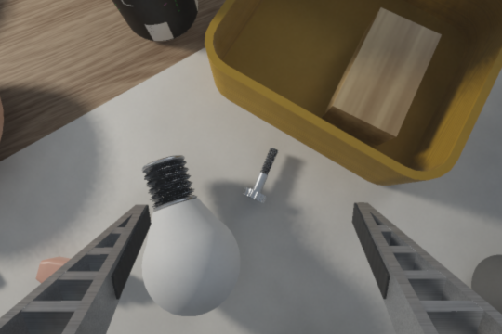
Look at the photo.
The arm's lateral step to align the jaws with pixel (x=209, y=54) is 2.3 centimetres to the left.
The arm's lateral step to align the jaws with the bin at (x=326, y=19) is 5.2 centimetres to the right.
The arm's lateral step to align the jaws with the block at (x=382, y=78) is 7.6 centimetres to the right.
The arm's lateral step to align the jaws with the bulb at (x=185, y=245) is 3.2 centimetres to the left.
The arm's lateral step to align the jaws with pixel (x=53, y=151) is 13.0 centimetres to the left.
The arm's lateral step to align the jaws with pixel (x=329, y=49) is 5.3 centimetres to the right.
